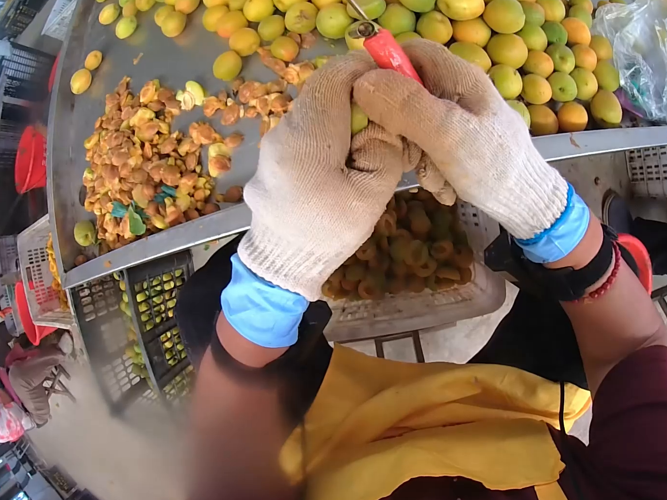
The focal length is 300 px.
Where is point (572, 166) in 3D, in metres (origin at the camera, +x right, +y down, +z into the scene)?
(0.681, -0.243, 0.629)

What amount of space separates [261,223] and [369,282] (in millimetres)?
460

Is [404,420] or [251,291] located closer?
[251,291]

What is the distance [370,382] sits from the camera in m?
0.359

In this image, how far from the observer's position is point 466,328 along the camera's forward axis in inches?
28.40

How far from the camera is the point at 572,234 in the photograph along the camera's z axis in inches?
5.52

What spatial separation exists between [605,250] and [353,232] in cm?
17.8

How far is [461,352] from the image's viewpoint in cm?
73.8

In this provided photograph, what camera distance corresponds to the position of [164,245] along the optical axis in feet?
1.016

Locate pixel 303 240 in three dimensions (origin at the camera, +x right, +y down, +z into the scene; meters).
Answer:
(-0.016, -0.005, 0.159)

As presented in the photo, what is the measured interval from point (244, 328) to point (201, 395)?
0.340ft

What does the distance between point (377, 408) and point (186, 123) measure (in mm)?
439

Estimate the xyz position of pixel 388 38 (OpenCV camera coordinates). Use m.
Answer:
(0.027, -0.116, 0.132)

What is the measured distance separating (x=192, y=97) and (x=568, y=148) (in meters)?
0.460

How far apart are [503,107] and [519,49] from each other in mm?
214

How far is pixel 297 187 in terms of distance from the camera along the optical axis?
14.5 centimetres

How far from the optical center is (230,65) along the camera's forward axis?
0.300 m

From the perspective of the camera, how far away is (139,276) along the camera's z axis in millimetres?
624

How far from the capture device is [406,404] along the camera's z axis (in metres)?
0.302

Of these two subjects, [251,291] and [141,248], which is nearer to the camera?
[251,291]
